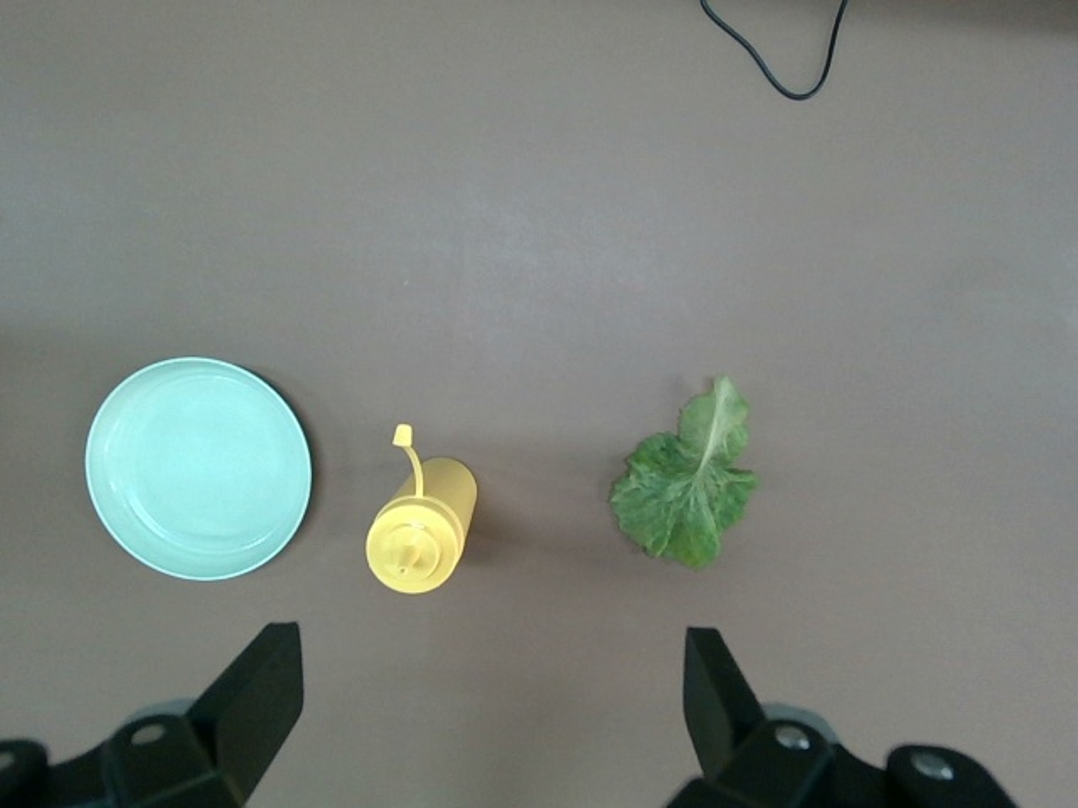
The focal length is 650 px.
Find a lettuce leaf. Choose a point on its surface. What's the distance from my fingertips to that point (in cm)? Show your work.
Where the fingertips would meet: at (500, 644), depth ≈ 16.4 cm
Lettuce leaf: at (688, 489), depth ≈ 57.4 cm
Ahead = object depth - fingertip depth = 57.4 - 16.4 = 41.0 cm
Right of the fingertips ≈ 13.8 cm
Down from the fingertips ≈ 1.2 cm
Straight-line distance = √(ahead² + right² + down²) = √(41.0² + 13.8² + 1.2²) = 43.3 cm
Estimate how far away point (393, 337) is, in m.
0.58
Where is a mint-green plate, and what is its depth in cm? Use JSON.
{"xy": [201, 467], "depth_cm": 58.3}
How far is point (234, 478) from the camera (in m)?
0.58
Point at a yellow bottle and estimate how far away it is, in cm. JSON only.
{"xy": [421, 529], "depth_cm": 41.8}
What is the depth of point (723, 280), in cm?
57.2
